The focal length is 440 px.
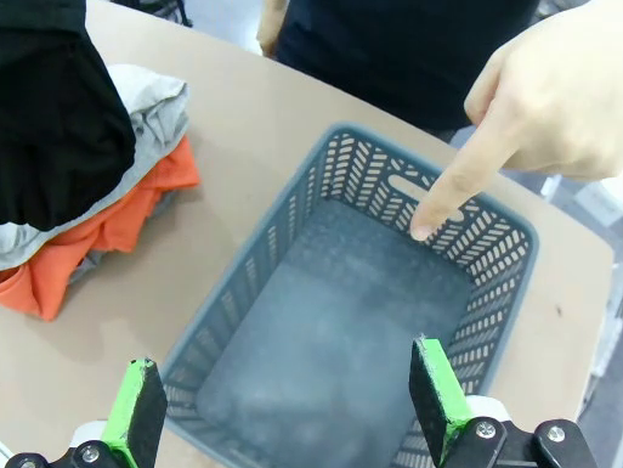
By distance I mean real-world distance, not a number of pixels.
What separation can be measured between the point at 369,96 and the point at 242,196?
295 mm

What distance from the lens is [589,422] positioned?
1256mm

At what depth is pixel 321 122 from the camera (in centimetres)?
55.5

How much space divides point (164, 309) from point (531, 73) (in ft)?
1.30

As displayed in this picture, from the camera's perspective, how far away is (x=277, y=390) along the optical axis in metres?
0.41

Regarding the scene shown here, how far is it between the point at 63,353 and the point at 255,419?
21.5cm

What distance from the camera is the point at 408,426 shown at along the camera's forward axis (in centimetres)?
40.5

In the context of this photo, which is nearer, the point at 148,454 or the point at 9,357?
the point at 148,454

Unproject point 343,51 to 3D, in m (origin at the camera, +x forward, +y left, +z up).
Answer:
(0.615, -0.046, 0.269)

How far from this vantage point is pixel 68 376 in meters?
0.40

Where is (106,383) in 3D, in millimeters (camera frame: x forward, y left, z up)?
(398, 208, -149)

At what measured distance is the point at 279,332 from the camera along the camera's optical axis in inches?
17.14

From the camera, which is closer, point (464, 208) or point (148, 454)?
point (148, 454)

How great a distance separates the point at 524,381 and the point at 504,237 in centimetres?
17.2

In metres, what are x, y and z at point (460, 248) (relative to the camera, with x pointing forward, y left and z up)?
(0.453, -0.159, -0.014)

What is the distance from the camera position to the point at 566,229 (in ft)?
1.73

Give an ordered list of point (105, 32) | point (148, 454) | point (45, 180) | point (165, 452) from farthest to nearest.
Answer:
point (105, 32)
point (165, 452)
point (45, 180)
point (148, 454)

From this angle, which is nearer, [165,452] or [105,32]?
[165,452]

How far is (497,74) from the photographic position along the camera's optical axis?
0.19 metres

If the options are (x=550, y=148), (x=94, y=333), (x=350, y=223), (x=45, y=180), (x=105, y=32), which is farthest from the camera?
(x=105, y=32)

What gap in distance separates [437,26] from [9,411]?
68.0cm

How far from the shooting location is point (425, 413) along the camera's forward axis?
0.11m

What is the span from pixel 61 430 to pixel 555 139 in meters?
0.48
